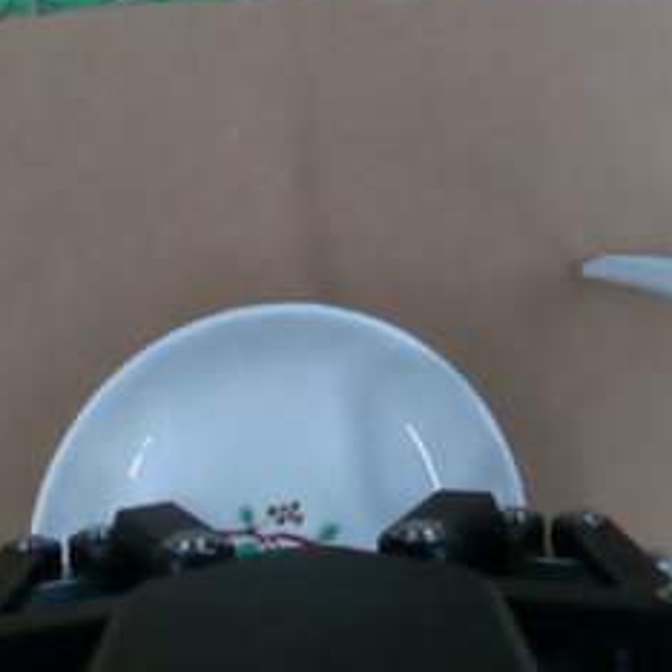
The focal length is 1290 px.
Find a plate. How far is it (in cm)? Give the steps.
Pixel: (291, 423)
Endpoints: (63, 438), (493, 418)
Span in pixels = sqrt((493 - 63)^2 + (438 - 418)^2) = 430 px
True span: about 8.4 cm
Depth = focal length * true span / span in pixels = 1290 * 8.4 / 430 = 25.2 cm
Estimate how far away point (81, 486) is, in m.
0.25
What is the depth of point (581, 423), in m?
0.29
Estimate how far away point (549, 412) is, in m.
0.29
